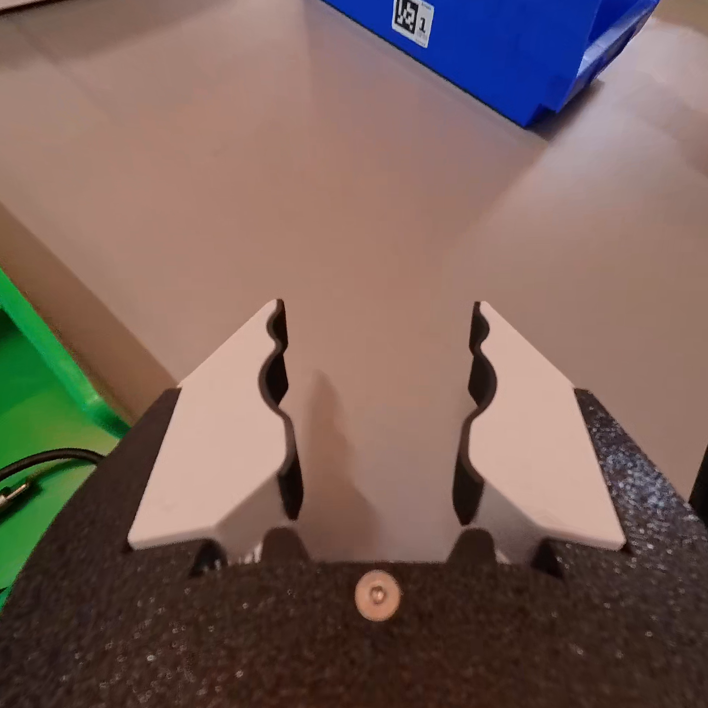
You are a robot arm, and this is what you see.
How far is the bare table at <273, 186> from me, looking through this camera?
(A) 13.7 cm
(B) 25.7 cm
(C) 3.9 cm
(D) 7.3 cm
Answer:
B
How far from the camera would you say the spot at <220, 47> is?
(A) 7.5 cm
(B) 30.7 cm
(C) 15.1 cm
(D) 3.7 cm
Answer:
B
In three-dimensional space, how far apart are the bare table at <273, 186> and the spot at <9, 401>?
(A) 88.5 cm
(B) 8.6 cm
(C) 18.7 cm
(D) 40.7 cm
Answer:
C
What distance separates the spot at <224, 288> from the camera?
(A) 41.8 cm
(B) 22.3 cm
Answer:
B
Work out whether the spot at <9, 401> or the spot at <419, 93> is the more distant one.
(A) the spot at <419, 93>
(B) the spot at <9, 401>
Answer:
A
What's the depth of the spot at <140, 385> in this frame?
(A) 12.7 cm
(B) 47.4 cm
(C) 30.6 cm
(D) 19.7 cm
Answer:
D
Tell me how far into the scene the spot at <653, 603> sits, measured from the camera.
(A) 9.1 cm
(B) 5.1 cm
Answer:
B
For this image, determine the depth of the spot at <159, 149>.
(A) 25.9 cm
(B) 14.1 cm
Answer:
A
